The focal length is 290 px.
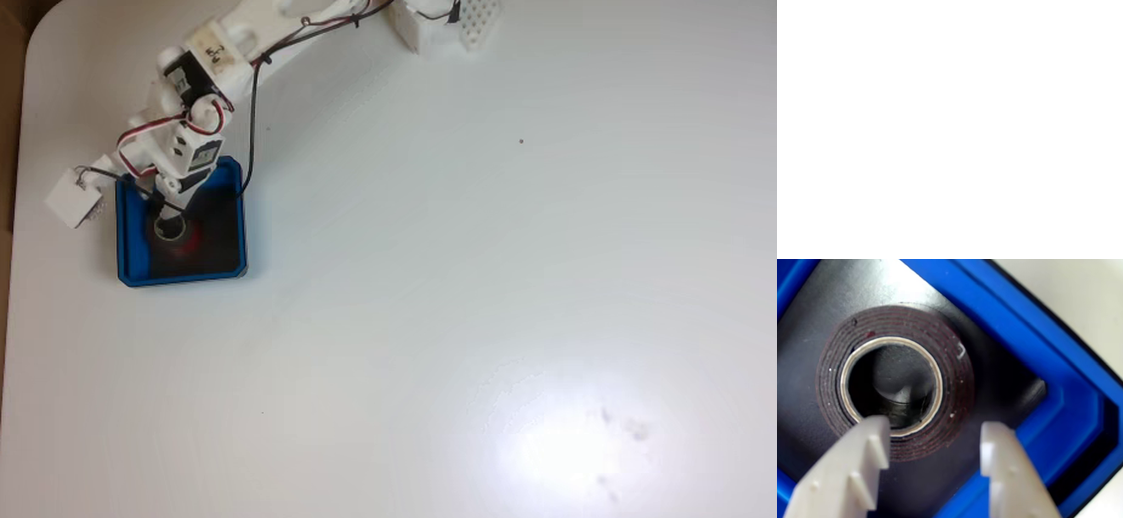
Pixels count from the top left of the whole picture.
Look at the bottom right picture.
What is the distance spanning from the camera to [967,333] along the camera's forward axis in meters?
0.169

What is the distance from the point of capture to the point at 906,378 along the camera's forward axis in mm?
173

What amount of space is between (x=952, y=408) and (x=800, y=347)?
113 millimetres

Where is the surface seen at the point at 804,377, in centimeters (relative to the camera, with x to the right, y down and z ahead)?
(-10.1, -0.7, 17.8)

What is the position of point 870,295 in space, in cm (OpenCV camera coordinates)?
(-4.9, -5.8, 16.5)

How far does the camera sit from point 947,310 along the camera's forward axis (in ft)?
0.546

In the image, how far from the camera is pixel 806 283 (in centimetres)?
16.4

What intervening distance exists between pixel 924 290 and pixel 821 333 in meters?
0.073

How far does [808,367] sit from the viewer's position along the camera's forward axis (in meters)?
0.176

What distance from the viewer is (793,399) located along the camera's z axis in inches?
7.14

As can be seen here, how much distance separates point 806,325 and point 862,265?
0.055 meters

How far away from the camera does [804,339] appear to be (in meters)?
0.172

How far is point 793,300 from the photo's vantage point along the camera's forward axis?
166 millimetres

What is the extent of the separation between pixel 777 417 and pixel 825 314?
88mm
